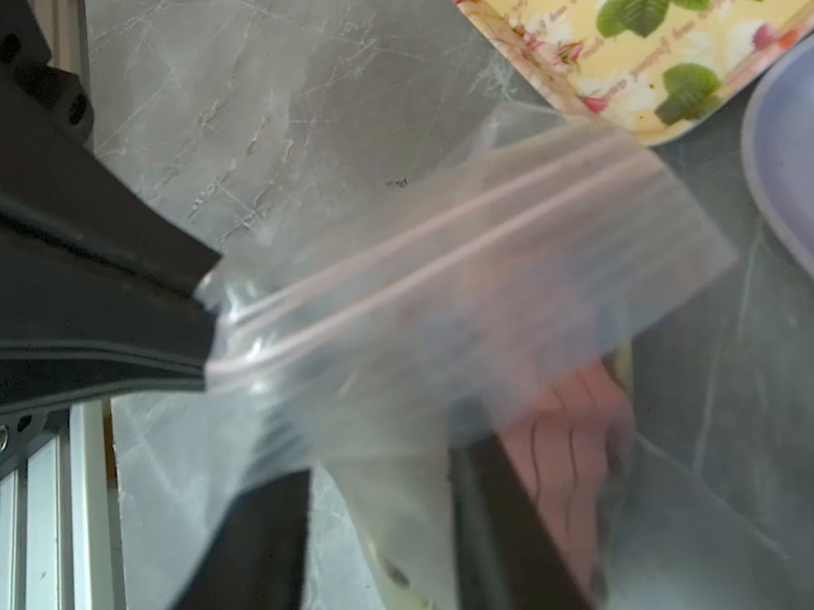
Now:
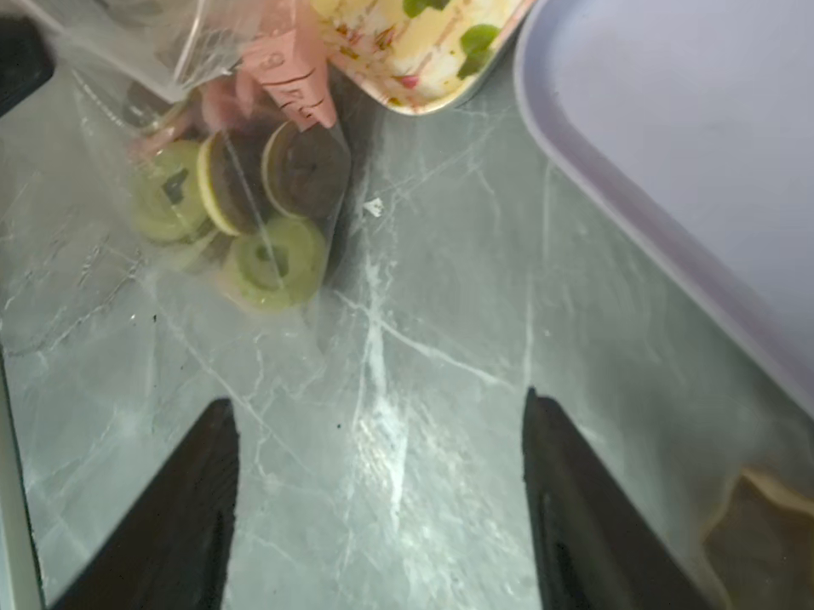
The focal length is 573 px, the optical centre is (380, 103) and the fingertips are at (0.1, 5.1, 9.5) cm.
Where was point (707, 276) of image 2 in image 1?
out of view
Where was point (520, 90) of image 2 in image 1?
[749, 152]
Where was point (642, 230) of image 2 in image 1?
out of view
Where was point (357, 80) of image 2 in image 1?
[540, 89]
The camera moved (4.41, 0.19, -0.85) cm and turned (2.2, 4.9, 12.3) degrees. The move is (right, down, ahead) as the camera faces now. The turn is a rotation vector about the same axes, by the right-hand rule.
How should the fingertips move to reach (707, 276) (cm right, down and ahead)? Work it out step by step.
Same point in image 1: out of view, so can't triangulate
Estimated depth ≈ 13.6 cm
Right of the camera ≈ 7.8 cm
Down from the camera ≈ 3.9 cm
From the fingertips = (right, down, depth) - fingertips = (7.8, 3.9, 13.6) - (0.1, 5.1, 9.5) = (7.7, -1.2, 4.1) cm
Between the fingers? no
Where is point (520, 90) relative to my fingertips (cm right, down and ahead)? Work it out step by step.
Same point in image 1: (749, 152)
Lens distortion: small
Without the rotation = (749, 152) rotated by (-2.2, -4.9, -12.3) degrees = (688, 100)
Disparity in x = 688 - 520 = 168 px
Pixels from centre = 688 - 380 = 308 px
Depth = (focal length × move right - pixels from centre × move ahead) / disparity = (573 × 4.41 - 308 × (-0.85)) / 168 = (2526.93 - (-261.8)) / 168 = 2788.73 / 168 = 16.6 cm
Right of the camera = (x - centre x) × depth / focal length = (520 - 380) × 16.6 / 573 = 4.1 cm
Down from the camera = (y - centre y) × depth / focal length = (90 - 103) × 16.6 / 573 = -0.4 cm
From the fingertips = (right, down, depth) - fingertips = (4.1, -0.4, 16.6) - (0.1, 5.1, 9.5) = (4.0, -5.5, 7.1) cm
Between the fingers? no
